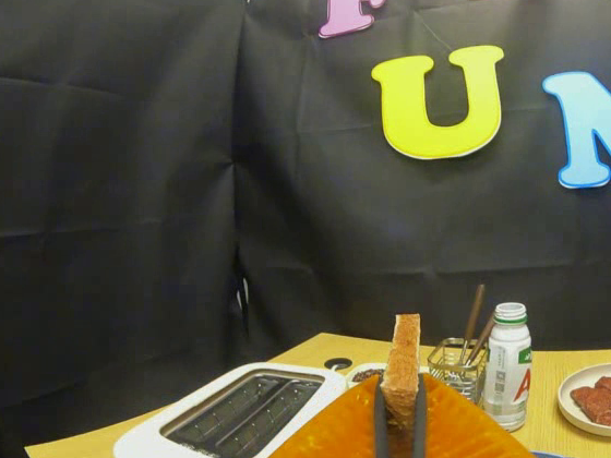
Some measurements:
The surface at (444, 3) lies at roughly 686 mm from the camera.
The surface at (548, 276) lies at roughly 564 mm from the camera.
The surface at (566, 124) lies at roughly 538 mm from the camera.
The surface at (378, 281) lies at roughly 766 mm from the camera.
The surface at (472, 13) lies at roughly 646 mm from the camera.
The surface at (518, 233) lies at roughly 601 mm from the camera.
